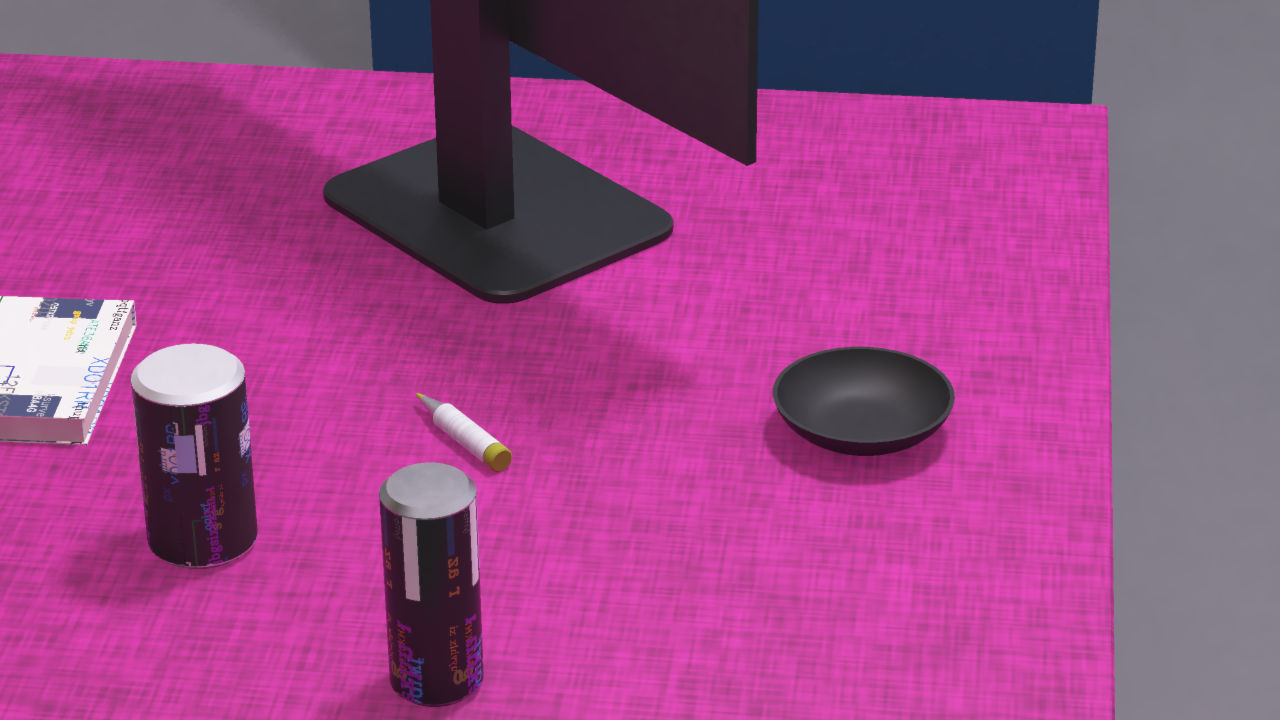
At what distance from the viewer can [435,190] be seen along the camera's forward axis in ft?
7.576

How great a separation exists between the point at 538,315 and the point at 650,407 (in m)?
0.140

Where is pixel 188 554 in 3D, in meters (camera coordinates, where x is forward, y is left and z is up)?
(1.914, 0.268, -0.115)

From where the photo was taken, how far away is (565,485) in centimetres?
199.9

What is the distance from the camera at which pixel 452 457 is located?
2.027m

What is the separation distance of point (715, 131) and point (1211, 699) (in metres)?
0.998

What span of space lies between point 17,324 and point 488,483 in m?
0.357

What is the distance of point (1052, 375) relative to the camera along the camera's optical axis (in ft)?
6.912

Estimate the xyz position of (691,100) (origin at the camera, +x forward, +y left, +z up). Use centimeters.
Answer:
(206.7, -3.3, 16.6)

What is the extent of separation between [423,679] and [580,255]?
507 mm

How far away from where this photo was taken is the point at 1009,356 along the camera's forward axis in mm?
2128

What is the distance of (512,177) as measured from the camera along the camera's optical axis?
2255 millimetres

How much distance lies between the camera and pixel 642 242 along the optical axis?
2.246 m

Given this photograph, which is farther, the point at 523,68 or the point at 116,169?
the point at 523,68

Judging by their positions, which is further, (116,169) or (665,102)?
(116,169)

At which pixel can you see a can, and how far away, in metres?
[432,583], 1.759 metres

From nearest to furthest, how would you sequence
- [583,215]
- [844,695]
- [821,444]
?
[844,695]
[821,444]
[583,215]

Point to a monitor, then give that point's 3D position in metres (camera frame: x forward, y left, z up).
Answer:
(538, 189), at (2.310, 0.073, 0.122)

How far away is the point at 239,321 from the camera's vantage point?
2.173 metres
